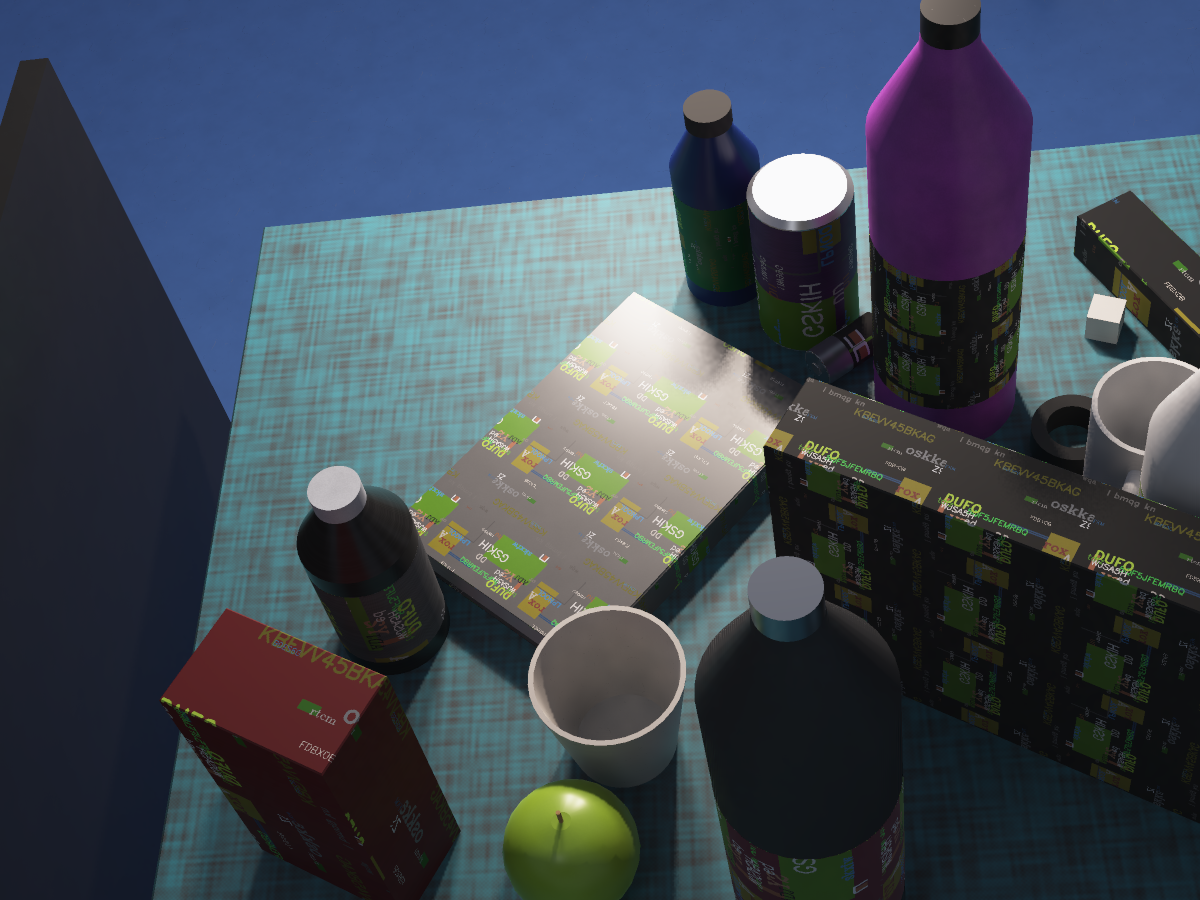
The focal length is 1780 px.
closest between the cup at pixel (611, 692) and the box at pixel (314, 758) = The box.
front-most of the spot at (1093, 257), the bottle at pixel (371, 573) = The bottle at pixel (371, 573).
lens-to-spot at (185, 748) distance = 42 inches.
